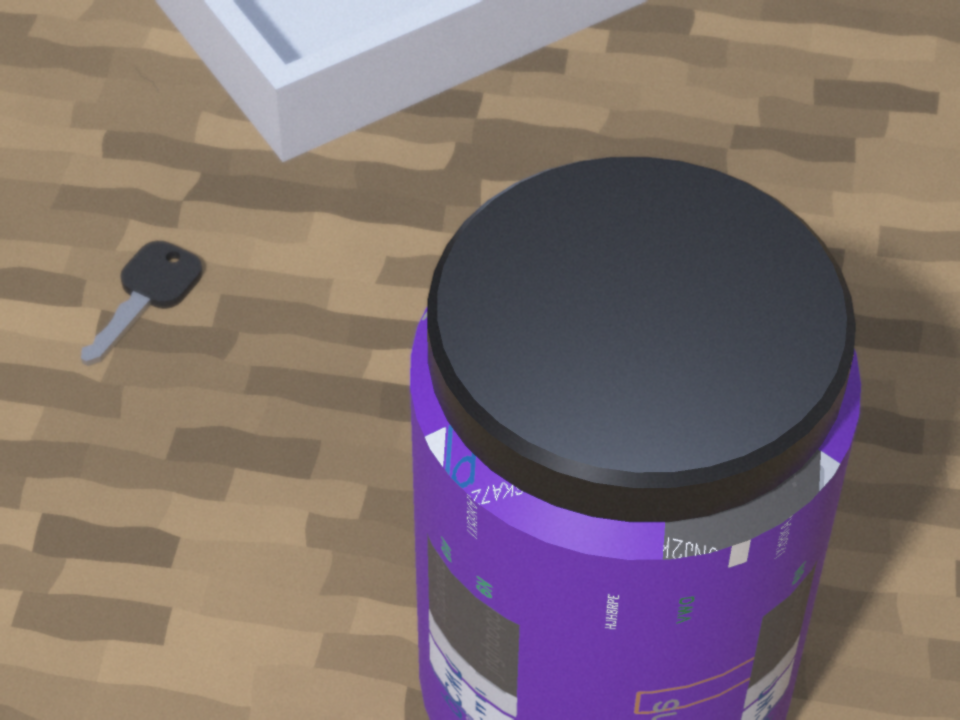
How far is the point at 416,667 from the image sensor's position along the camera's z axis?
1.711ft

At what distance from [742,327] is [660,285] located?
1.8 cm

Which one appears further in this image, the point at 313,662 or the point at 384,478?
the point at 384,478

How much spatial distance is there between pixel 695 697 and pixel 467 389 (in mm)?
91

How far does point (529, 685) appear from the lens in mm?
445

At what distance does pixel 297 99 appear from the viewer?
60.9cm

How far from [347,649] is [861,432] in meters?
0.146

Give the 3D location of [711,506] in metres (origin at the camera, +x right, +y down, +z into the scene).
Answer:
(0.042, 0.027, 0.395)

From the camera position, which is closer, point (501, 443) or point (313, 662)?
point (501, 443)

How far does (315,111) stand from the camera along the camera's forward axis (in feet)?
2.022

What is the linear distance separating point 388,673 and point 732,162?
0.193 metres

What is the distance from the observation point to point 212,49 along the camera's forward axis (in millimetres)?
636

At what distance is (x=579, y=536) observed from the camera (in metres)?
0.400

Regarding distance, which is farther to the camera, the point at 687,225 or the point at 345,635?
the point at 345,635

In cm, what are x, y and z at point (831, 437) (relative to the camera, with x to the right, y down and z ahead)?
(6.7, 1.5, 41.3)

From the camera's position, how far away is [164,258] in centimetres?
59.7

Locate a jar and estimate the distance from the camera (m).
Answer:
(626, 447), 0.391 m

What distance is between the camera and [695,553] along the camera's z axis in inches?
15.76
